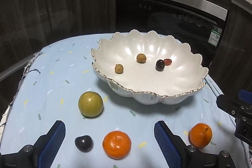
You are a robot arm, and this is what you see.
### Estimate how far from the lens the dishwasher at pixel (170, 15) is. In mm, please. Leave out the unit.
483

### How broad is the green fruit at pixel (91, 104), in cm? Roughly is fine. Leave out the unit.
5

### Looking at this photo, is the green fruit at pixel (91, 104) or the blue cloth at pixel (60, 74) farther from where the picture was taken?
blue cloth

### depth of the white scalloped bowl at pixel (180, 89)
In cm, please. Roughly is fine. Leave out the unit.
28

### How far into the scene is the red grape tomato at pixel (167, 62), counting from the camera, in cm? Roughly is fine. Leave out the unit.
35

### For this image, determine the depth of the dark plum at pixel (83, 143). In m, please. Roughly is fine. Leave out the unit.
0.19

